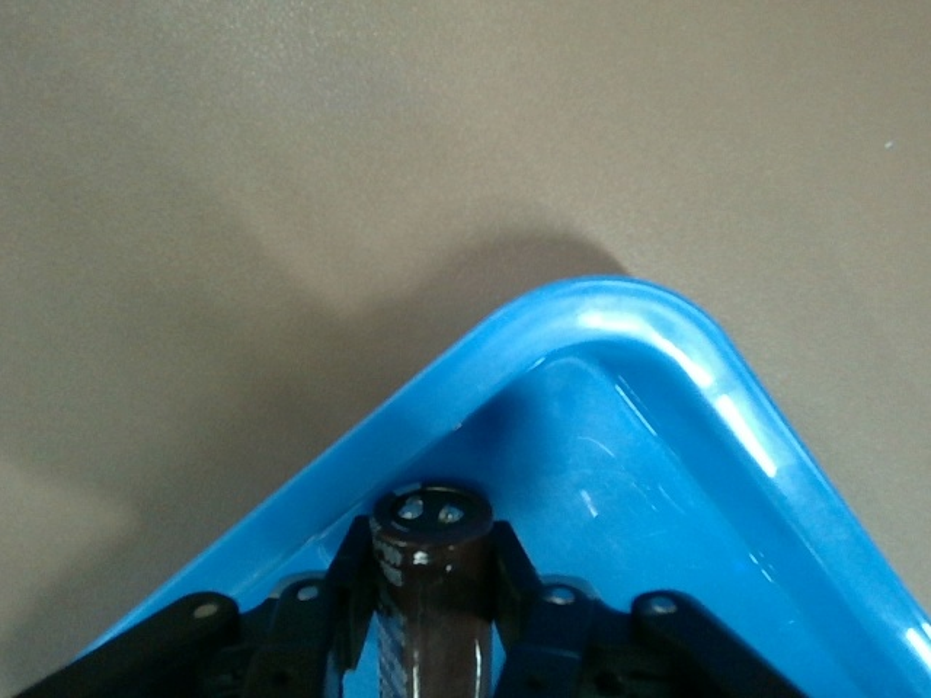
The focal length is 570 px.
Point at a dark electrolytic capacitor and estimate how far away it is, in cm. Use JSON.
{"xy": [431, 530], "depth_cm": 12.7}
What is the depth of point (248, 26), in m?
0.126
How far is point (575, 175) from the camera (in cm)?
13.9
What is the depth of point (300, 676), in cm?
8.5
